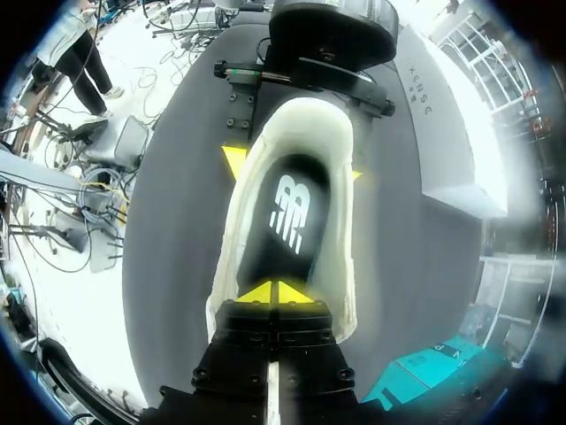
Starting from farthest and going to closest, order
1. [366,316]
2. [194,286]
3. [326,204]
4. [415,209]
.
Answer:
[415,209], [366,316], [194,286], [326,204]

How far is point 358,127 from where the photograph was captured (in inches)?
5.02

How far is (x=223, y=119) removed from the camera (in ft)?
0.618

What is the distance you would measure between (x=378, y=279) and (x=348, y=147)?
18.0cm

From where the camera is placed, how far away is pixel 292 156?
14.6cm

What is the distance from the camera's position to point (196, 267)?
0.174m

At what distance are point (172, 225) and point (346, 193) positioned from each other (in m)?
0.167

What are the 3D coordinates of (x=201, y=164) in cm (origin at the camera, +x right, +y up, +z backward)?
(-8.1, 5.2, -18.2)

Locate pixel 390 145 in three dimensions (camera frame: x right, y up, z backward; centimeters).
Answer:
(16.0, 9.6, -21.6)

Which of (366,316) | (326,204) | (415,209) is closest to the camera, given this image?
(326,204)

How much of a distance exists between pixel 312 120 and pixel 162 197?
169 mm

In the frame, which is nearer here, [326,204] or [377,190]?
[326,204]

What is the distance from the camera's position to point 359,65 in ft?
0.275

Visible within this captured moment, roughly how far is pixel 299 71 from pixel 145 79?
5.362ft

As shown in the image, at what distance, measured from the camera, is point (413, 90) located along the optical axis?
215 millimetres

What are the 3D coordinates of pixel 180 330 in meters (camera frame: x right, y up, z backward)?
(-0.112, -0.136, -0.164)

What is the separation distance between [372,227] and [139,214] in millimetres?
271

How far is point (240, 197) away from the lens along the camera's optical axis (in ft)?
0.342

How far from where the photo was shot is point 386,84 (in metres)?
0.231

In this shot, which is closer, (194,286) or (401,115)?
(194,286)

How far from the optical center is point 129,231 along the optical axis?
0.543 ft
